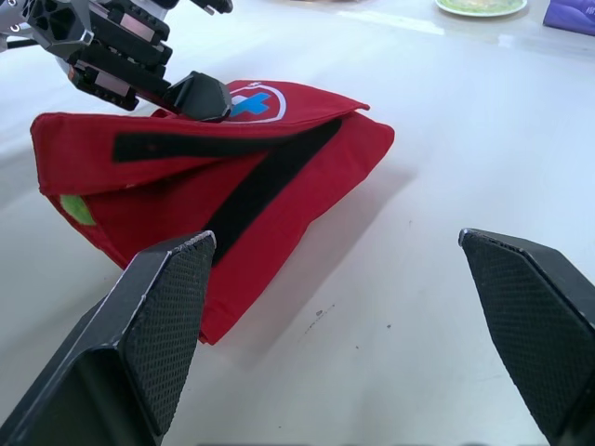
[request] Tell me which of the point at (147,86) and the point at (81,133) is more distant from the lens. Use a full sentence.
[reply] Looking at the point at (147,86) and the point at (81,133), the one further back is the point at (147,86).
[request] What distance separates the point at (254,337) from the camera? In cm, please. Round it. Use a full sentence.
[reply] The image puts the point at (254,337) at a depth of 19 cm.
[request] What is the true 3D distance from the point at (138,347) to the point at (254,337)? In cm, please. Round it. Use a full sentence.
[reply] A straight line from the point at (138,347) to the point at (254,337) would be 14 cm long.
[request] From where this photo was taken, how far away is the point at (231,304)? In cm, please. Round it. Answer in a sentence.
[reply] The distance from the camera to the point at (231,304) comes out to 17 cm.
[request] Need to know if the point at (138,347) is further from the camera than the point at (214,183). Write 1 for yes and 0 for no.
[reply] 0
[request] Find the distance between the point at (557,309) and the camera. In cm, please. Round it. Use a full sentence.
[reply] The distance from the camera to the point at (557,309) is 6 cm.
